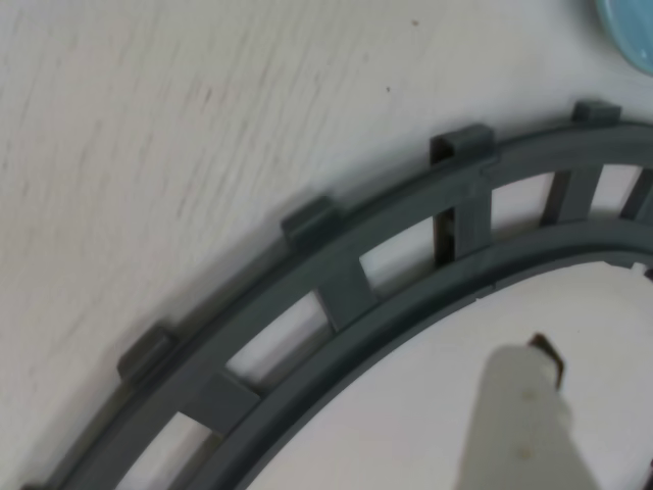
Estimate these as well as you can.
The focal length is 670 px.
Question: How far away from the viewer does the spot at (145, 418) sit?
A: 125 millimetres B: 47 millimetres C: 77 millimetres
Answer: A

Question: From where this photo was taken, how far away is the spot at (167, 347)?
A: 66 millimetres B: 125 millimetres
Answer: B

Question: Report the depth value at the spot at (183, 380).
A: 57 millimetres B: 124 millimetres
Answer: B

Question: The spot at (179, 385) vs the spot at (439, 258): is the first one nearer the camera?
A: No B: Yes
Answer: B

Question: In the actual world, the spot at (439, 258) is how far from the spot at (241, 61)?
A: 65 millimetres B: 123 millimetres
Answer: A

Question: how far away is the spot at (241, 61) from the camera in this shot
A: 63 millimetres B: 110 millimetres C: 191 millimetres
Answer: B

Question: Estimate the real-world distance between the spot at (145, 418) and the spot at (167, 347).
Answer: 14 millimetres

